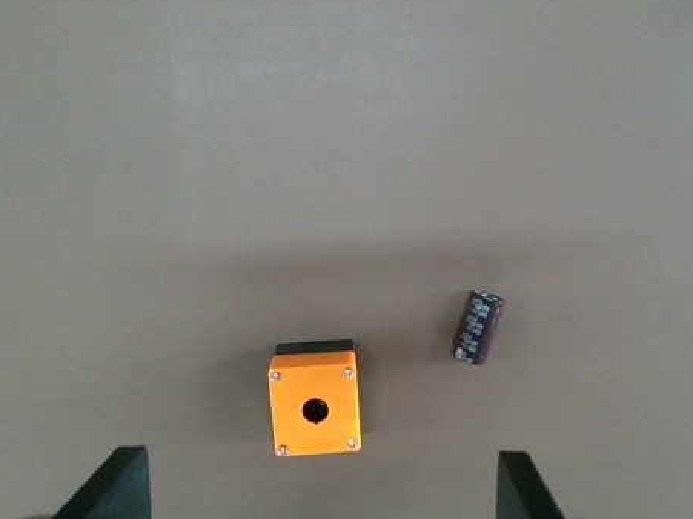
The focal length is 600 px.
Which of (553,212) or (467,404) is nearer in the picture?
(553,212)

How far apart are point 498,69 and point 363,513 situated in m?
0.434

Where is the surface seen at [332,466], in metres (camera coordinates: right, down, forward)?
(-0.013, 0.197, 0.571)

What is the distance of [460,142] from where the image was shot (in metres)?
0.512

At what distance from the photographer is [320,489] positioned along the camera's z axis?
57.6 centimetres

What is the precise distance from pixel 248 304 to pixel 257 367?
2.38 inches

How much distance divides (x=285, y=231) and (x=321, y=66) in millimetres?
144

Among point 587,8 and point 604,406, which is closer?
point 587,8

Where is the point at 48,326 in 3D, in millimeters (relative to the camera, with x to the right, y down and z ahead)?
(-265, 60, 538)

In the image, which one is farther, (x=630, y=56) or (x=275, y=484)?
(x=275, y=484)

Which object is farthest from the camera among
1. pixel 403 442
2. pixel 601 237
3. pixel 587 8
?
pixel 403 442

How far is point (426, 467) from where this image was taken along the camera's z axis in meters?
0.574

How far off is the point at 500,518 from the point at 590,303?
0.444m

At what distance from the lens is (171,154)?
1.672 ft

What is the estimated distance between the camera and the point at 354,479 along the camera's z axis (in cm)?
57.5

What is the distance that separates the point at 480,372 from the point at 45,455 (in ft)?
1.355

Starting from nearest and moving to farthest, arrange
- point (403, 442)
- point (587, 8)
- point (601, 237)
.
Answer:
1. point (587, 8)
2. point (601, 237)
3. point (403, 442)

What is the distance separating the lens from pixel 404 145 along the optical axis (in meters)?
0.512

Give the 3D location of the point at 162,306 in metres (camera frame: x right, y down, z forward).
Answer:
(-0.164, 0.042, 0.536)

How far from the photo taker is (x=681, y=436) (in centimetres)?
57.3

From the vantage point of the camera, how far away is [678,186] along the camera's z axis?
0.524 meters

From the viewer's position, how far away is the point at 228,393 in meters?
0.555

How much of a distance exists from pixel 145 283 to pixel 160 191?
0.083m
